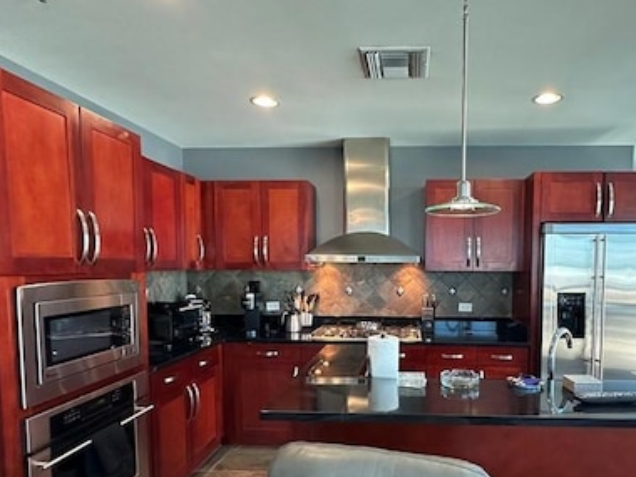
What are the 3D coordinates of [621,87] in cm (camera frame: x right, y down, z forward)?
(191, -94, 276)

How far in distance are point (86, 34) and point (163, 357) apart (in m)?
1.85

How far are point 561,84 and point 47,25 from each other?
2.74 metres

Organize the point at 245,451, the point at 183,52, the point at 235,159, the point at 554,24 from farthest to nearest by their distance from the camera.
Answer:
the point at 235,159 > the point at 245,451 > the point at 183,52 > the point at 554,24

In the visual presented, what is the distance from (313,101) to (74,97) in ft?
5.18

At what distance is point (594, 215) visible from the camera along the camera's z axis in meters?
3.44

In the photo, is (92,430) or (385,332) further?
(385,332)

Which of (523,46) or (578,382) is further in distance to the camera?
(523,46)

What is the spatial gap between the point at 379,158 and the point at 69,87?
226 centimetres

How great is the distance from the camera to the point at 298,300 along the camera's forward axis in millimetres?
4463

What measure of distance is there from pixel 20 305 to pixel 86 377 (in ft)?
1.61

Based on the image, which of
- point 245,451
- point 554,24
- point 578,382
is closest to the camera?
point 578,382

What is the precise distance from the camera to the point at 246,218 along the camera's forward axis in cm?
436

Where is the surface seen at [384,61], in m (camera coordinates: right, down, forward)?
(0.38, -0.94, 2.59)

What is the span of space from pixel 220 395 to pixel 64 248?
2.14 m

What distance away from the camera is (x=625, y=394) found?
5.27 feet

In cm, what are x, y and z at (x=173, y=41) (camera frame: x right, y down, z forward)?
(-68, -95, 257)

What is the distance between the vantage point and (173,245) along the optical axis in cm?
390

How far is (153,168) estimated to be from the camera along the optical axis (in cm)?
371

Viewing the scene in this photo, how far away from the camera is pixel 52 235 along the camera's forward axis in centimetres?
219

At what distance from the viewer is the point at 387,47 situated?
2.46 metres

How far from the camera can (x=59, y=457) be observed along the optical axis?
81.0 inches

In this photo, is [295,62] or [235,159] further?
[235,159]
